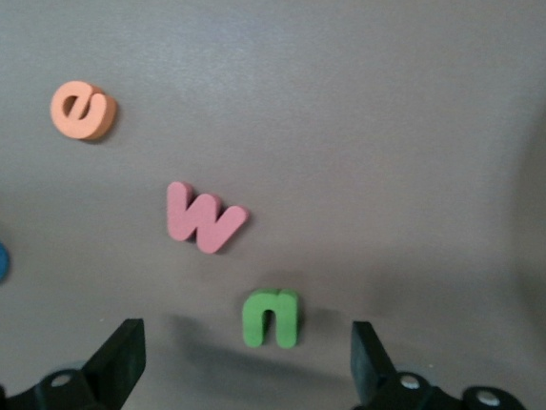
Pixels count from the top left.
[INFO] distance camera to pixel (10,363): 7.3 inches
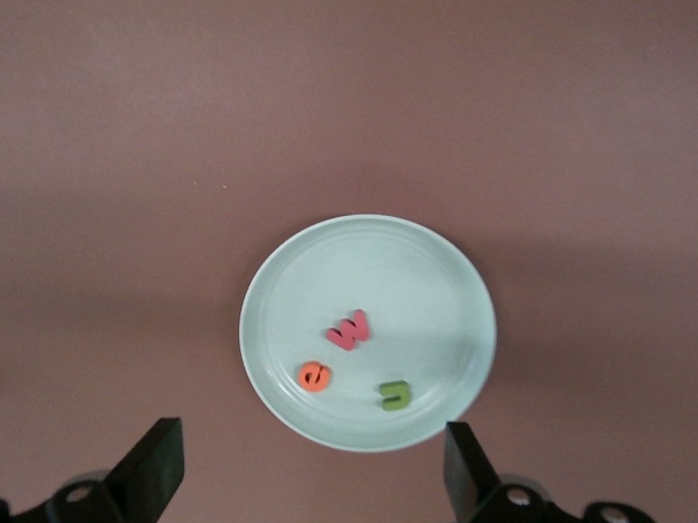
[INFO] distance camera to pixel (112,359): 15.4 inches
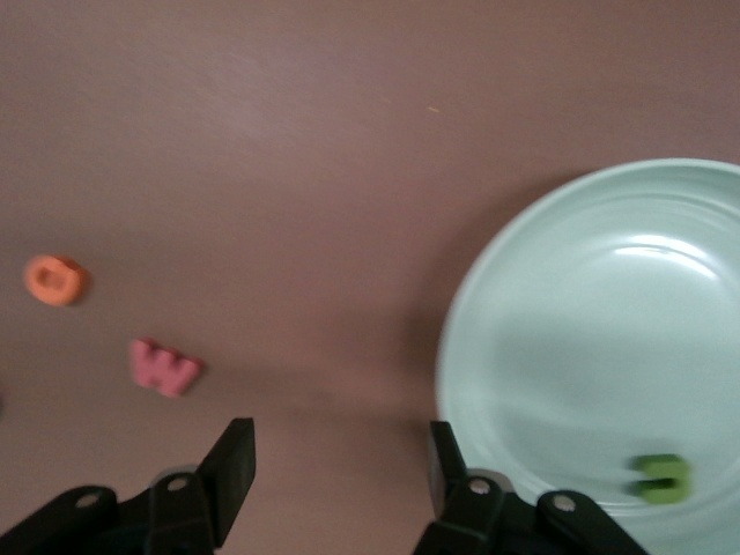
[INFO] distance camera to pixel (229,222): 9.1 inches
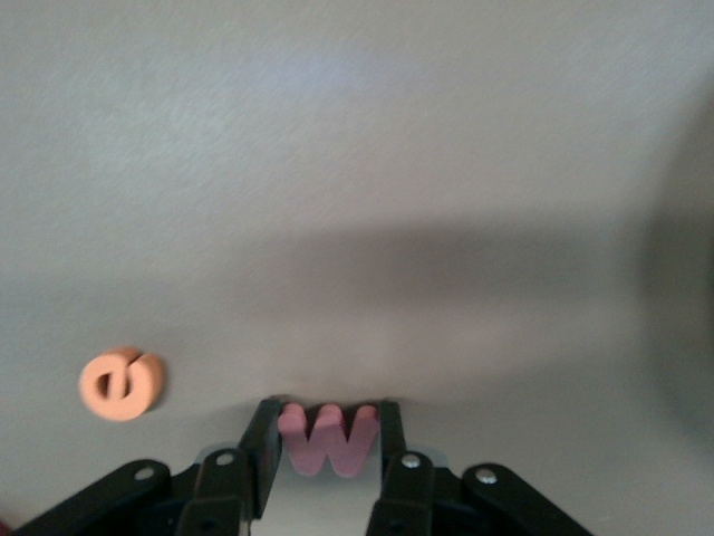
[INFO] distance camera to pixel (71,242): 6.0 inches
